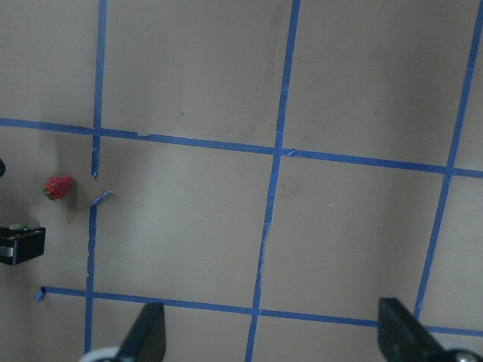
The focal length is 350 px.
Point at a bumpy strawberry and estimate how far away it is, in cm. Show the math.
Location: (56, 188)
Opposite edges: (56, 176), (59, 198)
Apparent size = √((59 - 56)² + (198 - 176)²) = 22 px
Physical size ≈ 2.9 cm
Depth = focal length · physical size / apparent size = 350 · 2.9 / 22 = 46.1 cm
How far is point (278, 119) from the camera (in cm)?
46.5
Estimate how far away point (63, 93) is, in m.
0.460
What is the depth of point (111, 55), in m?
0.451
